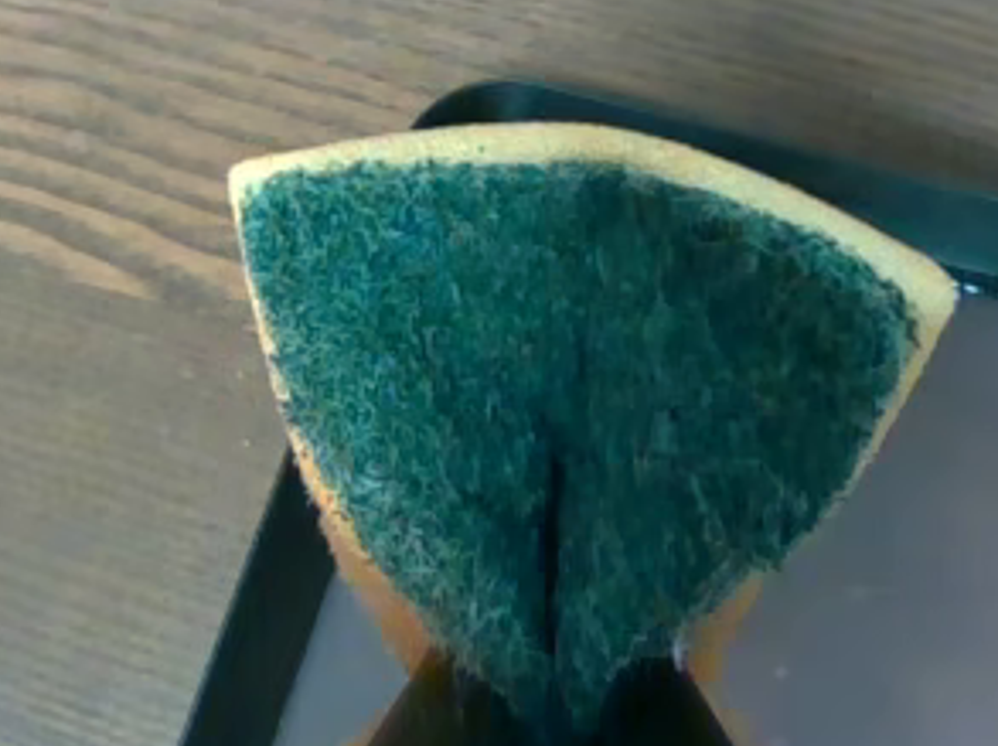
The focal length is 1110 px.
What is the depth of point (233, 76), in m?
0.310
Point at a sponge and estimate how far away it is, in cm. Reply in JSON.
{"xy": [594, 332], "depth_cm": 8.3}
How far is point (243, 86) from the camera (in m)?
0.309
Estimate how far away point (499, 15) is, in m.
0.312
